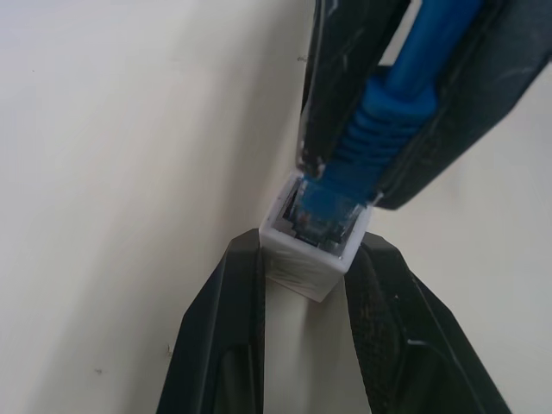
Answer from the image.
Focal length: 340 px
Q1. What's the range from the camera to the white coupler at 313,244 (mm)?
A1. 76mm

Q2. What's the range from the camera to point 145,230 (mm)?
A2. 107mm

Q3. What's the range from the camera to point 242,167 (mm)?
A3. 120mm

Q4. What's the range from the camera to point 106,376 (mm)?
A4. 89mm

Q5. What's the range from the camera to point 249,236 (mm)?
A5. 86mm

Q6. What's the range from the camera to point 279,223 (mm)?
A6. 77mm

